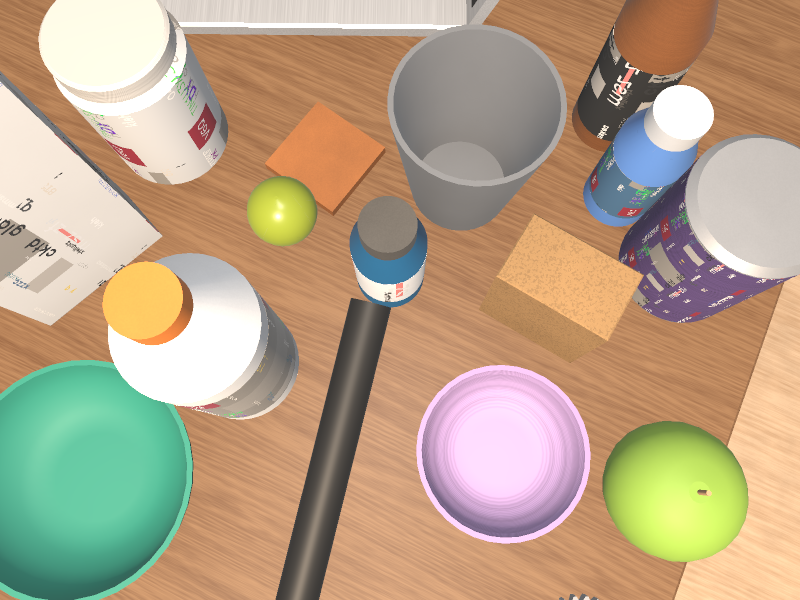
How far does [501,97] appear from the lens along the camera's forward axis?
0.388 meters

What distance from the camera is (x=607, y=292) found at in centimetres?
33.8

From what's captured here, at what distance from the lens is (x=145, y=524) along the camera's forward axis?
14.97 inches

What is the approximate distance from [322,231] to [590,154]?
184 millimetres

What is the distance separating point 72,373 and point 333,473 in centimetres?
16.6

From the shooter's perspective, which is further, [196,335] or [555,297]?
[555,297]

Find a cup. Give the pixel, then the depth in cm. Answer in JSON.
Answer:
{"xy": [473, 120], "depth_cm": 41.7}

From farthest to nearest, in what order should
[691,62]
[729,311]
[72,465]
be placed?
[729,311], [72,465], [691,62]

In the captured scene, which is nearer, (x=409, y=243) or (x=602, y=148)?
(x=409, y=243)

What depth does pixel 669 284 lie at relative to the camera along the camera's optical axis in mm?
365

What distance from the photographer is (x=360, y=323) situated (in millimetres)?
340

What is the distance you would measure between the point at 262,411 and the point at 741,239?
0.883 ft

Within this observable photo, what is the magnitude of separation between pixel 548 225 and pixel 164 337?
0.198 meters

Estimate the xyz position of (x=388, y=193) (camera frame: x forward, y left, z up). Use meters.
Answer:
(0.435, 0.007, 0.069)

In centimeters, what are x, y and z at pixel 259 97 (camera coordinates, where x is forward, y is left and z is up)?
(45.2, 9.5, 13.7)

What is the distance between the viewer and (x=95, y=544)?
1.244 feet

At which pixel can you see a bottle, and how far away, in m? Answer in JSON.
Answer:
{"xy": [648, 156], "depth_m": 0.349}

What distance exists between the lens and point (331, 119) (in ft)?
1.442

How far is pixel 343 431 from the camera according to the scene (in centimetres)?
33.8
